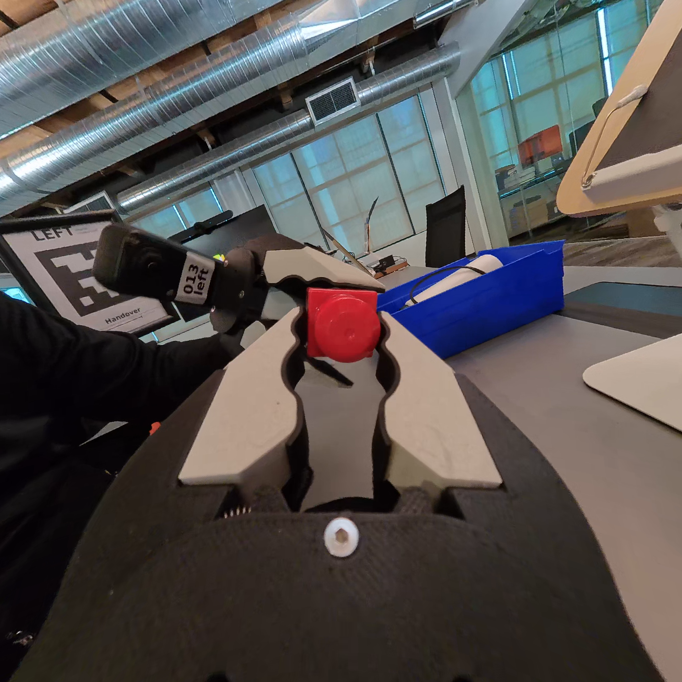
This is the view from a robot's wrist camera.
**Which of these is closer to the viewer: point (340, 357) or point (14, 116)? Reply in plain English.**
Between point (340, 357) and point (14, 116), the one that comes first in depth is point (340, 357).

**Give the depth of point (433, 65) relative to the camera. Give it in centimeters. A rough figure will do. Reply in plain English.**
The distance between the lens and point (433, 65) is 386 centimetres.

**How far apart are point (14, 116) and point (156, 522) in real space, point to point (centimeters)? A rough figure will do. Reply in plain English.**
Point (156, 522) lies at a distance from point (14, 116) of about 375 centimetres.

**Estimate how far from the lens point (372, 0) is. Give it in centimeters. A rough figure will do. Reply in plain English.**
Along the camera's viewing axis, point (372, 0) is 257 centimetres out.

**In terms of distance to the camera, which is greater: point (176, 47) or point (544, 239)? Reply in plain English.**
In this photo, of point (176, 47) and point (544, 239), the more distant one is point (544, 239).

